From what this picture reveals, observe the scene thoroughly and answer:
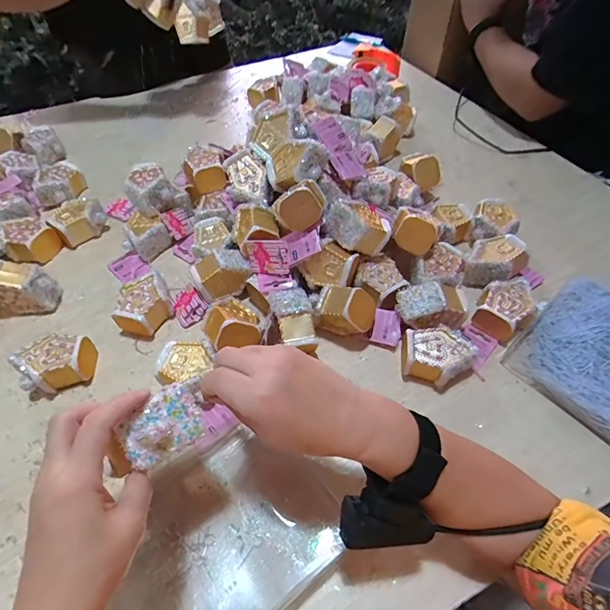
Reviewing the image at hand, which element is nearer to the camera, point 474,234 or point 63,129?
point 474,234

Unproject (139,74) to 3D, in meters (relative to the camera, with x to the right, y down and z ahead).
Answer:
(-0.408, -0.568, 0.936)

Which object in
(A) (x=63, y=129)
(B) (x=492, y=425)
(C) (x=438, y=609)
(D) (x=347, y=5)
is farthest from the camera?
(D) (x=347, y=5)

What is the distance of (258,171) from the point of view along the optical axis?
55.6 cm

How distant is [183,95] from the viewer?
0.971 metres

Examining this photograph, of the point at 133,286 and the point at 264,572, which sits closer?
the point at 264,572

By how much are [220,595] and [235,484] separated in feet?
0.308

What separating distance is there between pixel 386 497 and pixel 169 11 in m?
0.899

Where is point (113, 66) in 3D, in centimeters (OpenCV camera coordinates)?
(-44.1, -54.8, 87.5)

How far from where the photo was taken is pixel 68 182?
2.202 feet

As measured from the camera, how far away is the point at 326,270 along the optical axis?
50.2cm

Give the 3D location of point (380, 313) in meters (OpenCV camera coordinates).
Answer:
(0.101, 0.011, 0.506)

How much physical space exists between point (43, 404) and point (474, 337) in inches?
21.75

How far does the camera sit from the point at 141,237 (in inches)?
22.68

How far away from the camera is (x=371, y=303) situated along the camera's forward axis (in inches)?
18.88

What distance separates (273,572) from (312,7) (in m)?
2.898

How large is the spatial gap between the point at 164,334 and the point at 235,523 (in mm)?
259

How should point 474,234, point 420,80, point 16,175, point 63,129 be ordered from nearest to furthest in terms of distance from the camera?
point 474,234 < point 16,175 < point 63,129 < point 420,80

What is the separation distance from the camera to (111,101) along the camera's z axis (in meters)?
0.928

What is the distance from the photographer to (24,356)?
17.82 inches

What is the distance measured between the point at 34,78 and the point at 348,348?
2.302 meters

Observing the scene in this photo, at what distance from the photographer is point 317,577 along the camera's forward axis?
35.9 cm

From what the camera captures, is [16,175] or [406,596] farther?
[16,175]
